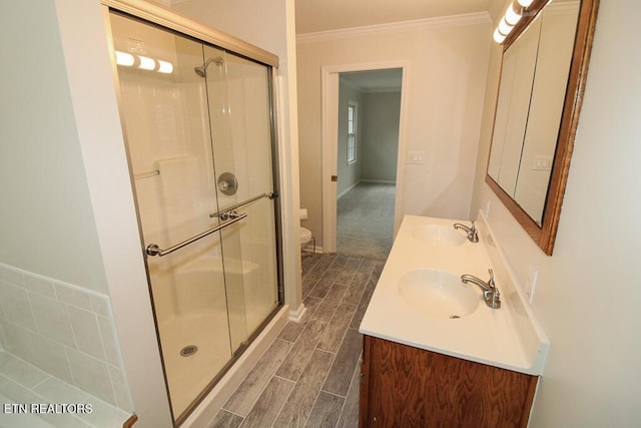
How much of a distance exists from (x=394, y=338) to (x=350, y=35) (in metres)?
2.94

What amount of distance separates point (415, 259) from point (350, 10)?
2.15m

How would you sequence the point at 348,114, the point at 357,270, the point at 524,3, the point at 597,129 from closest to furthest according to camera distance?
1. the point at 597,129
2. the point at 524,3
3. the point at 357,270
4. the point at 348,114

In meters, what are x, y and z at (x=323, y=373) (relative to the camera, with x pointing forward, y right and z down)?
(1.87, 0.02, 1.01)

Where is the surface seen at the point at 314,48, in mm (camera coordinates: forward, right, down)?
(3133, -59, -1760)

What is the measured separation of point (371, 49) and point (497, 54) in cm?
119

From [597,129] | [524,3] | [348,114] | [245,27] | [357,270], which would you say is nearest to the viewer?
[597,129]

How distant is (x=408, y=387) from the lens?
111cm

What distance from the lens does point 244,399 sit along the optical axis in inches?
66.4

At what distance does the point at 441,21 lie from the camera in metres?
2.66

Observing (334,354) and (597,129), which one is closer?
(597,129)

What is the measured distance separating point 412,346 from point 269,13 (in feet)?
6.59

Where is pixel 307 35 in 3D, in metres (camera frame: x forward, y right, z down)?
(3.09, -0.13, -1.87)

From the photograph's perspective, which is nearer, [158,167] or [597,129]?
[597,129]

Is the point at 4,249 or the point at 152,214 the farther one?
the point at 152,214

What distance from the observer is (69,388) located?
1.18 m

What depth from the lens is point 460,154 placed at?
289cm

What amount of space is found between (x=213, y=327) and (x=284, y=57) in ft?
6.21

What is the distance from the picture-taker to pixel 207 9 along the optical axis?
202 cm

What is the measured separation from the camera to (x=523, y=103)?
135 cm

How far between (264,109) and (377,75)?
169 inches

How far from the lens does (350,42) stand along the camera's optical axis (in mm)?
2988

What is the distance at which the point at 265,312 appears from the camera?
2258mm
